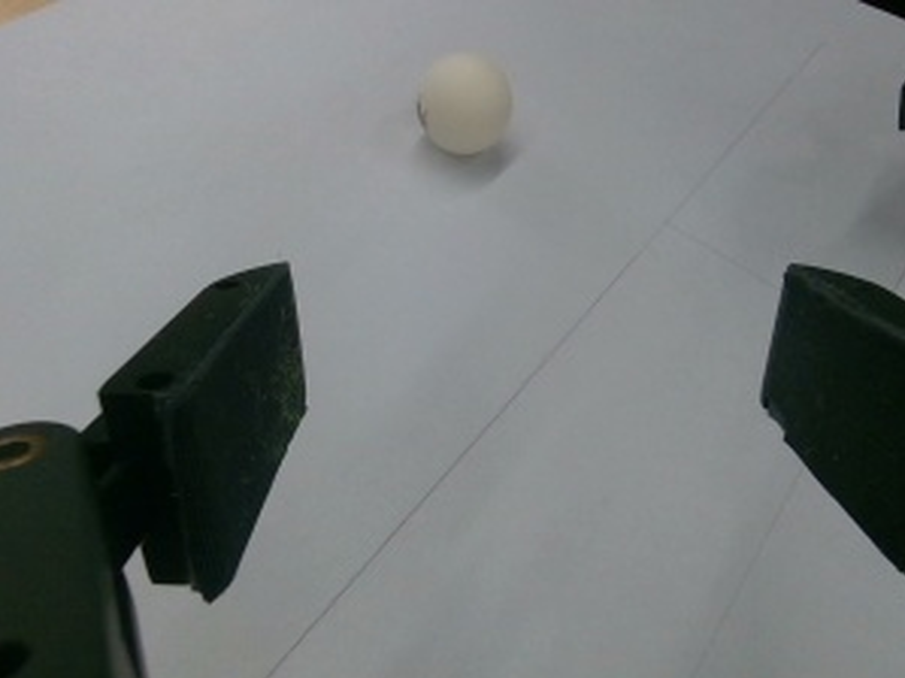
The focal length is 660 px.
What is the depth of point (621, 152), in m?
0.30
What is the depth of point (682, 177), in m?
0.30
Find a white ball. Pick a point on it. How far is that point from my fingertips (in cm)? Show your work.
Where the fingertips would meet: at (521, 334), depth: about 10.8 cm
White ball: at (464, 98), depth: about 25.7 cm
Forward = object depth - fingertip depth = 25.7 - 10.8 = 14.9 cm
Right of the fingertips: about -1.6 cm
Down from the fingertips: about -9.9 cm
Distance = sqrt(forward^2 + right^2 + down^2) = sqrt(14.9^2 + (-1.6)^2 + (-9.9)^2) = 18.0 cm
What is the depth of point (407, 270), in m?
0.25
